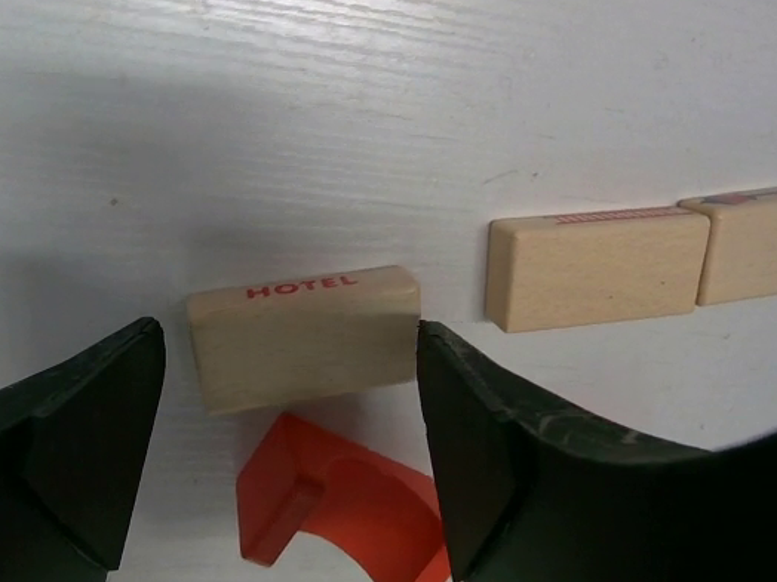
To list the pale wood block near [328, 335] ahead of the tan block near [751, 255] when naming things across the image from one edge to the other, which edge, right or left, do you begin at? left
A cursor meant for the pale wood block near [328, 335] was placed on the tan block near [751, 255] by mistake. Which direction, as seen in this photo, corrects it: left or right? left
